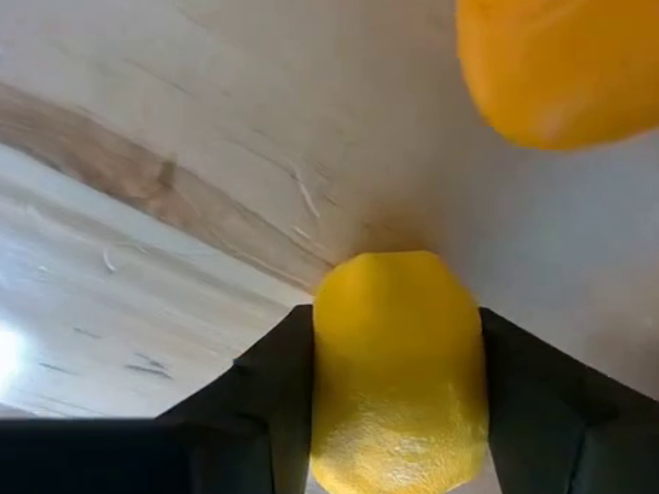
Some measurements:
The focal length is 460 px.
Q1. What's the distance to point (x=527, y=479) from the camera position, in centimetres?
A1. around 7.5 cm

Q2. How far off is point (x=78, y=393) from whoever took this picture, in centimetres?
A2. around 14.7 cm

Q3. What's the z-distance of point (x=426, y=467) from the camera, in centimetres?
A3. around 8.5 cm

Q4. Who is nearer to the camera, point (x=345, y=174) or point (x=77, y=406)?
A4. point (x=345, y=174)

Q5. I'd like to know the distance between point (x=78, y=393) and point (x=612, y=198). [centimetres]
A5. around 16.4 cm

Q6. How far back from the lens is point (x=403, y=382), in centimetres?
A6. around 8.3 cm

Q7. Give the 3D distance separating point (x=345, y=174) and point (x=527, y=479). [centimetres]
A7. around 7.1 cm

